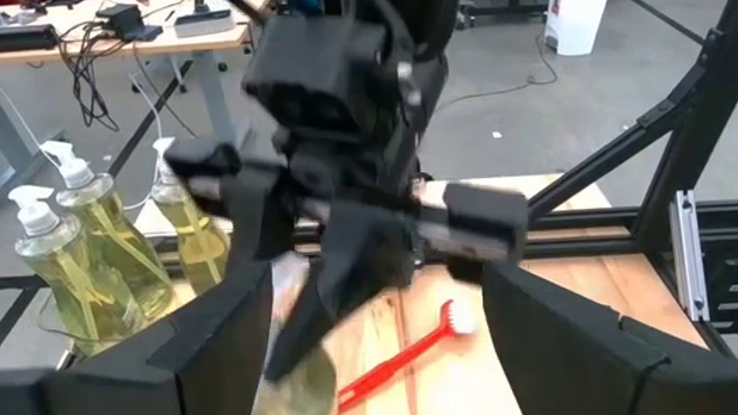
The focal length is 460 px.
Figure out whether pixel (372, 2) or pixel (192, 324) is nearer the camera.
pixel (192, 324)
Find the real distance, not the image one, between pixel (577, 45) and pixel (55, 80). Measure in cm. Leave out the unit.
378.8
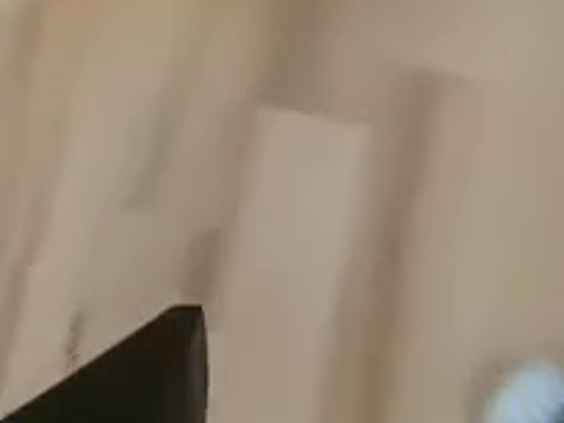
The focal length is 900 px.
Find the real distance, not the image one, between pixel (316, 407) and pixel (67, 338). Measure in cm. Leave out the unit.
9.4
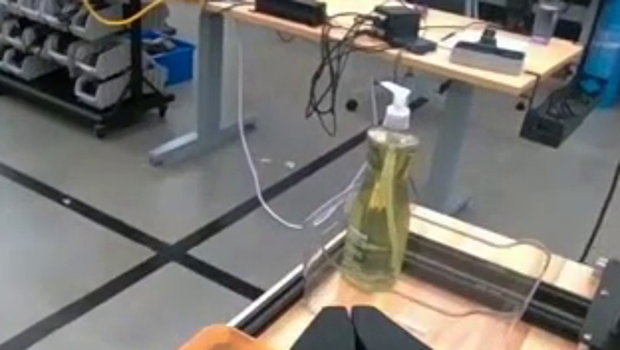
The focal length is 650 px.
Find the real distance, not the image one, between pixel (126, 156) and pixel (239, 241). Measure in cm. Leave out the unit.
86.3
